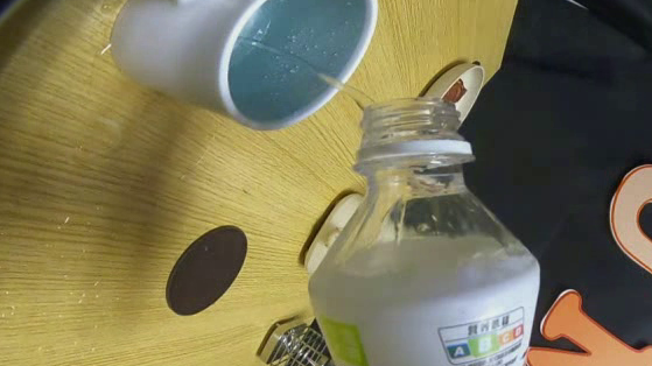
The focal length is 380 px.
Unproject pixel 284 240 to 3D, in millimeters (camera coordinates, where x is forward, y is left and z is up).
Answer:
(482, 54, -81)

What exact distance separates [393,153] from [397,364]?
0.183 feet

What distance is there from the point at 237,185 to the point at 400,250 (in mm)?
297

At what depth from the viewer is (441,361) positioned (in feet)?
0.22

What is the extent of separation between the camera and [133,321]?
30.2 cm

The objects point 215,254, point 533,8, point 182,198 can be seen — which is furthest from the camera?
point 533,8

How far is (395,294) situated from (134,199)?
0.25 m

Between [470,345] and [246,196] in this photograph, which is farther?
[246,196]

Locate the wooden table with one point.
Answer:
(42, 316)

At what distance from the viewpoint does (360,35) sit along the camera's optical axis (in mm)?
155

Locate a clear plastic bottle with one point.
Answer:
[429,339]

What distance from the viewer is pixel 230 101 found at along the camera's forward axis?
0.13 m

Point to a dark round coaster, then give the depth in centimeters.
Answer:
(205, 269), 37.2 centimeters

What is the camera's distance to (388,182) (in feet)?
0.31

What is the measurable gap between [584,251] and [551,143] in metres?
0.29

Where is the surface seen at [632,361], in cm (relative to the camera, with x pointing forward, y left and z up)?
(51.6, -62.6, -40.1)

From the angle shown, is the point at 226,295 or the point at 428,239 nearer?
the point at 428,239

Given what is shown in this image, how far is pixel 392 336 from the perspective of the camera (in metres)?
0.07

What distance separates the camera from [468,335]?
0.221 feet

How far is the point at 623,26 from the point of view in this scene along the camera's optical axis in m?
0.81

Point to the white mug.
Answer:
(240, 36)
